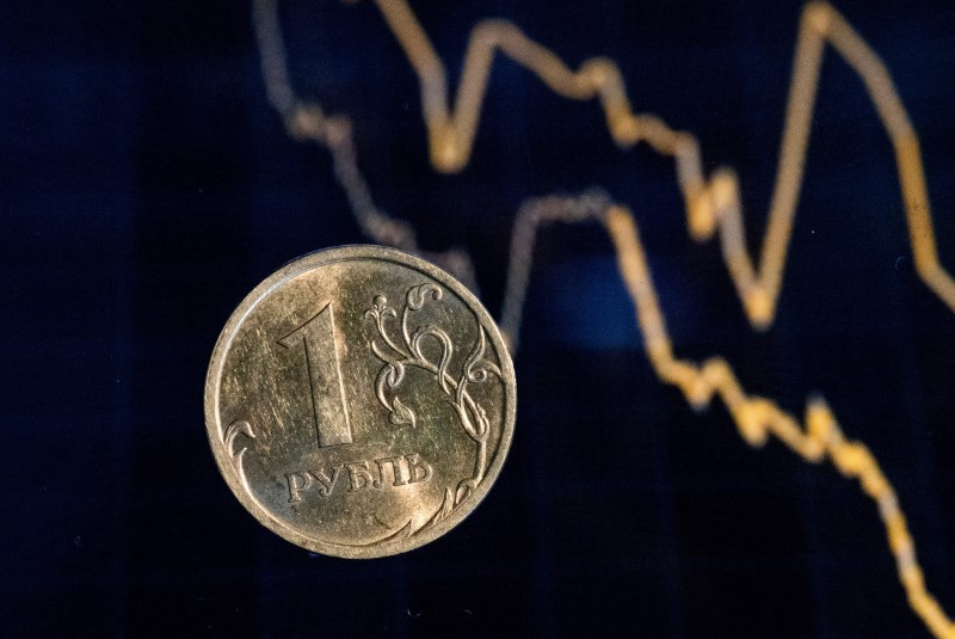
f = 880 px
The camera sees the russian one rouble coin at (361,401) at a depth of 5.8 centimetres.
The distance from point (289,517) to the russian one rouble coin at (361,401) is 0.9 centimetres.
The distance between the lens and point (737,504) is 6.0 centimetres.
The actual distance between point (764,532) and point (630,147) is close to 2.8 centimetres.
Point (289,517) lies at roughly 5.8 centimetres from the camera.
The camera is separated from point (764,532) by 6.0 centimetres.
In camera coordinates, point (630,147) has a depth of 6.1 centimetres.
